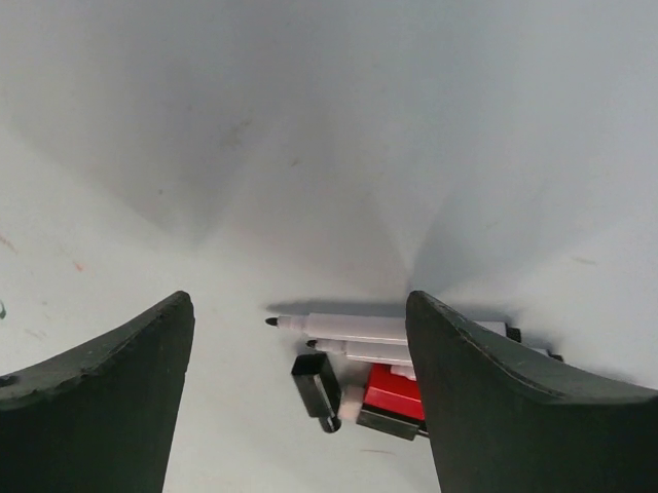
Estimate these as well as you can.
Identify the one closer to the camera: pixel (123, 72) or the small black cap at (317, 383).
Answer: pixel (123, 72)
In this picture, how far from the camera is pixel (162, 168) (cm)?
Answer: 15.0
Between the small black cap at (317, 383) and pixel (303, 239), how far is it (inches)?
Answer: 2.2
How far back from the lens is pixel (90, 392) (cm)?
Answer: 7.5
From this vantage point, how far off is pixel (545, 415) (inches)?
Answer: 2.6
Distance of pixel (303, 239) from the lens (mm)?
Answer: 153
